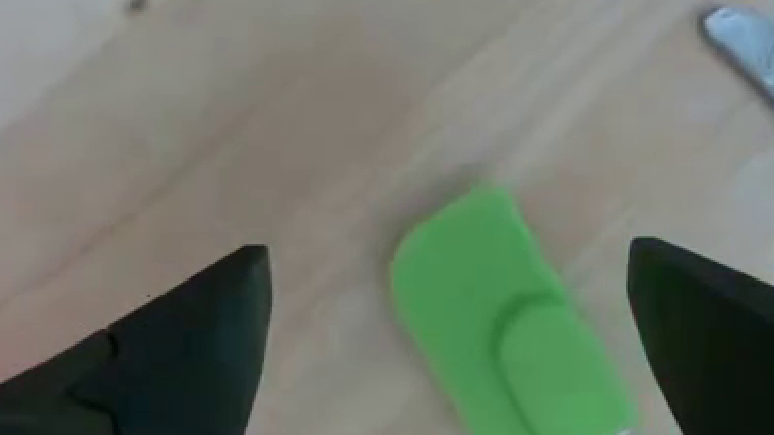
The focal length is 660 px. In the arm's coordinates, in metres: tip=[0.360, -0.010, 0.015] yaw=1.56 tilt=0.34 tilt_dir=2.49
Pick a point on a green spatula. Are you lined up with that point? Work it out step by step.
Green spatula: at (506, 340)
Where the gripper would land: (418, 241)
Offset right in the image: about 0.018 m
Offset up in the image: about -0.021 m
Image right, in the arm's axes = (cos(yaw), sin(yaw)) = (cos(1.56), sin(1.56)) = (0.011, 1.000)
Image up, in the arm's axes = (-sin(yaw), cos(yaw)) = (-1.000, 0.011)
Move = offset right * image right + offset up * image up = 0.018 * (0.011, 1.000) + (-0.021) * (-1.000, 0.011) = (0.021, 0.018) m
Target = tip + move = (0.360, -0.010) + (0.021, 0.018) = (0.381, 0.008) m
Length of the move = sqrt(0.021^2 + 0.018^2) = 0.028 m
Lined up (within 0.02 m)? 0.028 >= 0.02, so no
